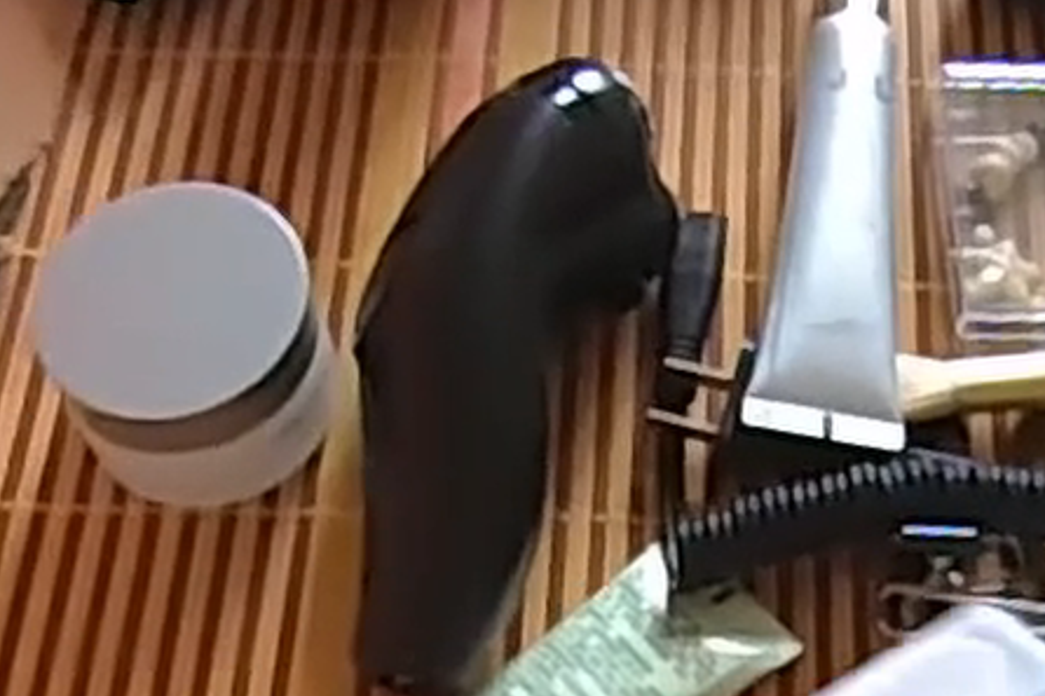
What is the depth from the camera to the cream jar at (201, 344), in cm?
37.5
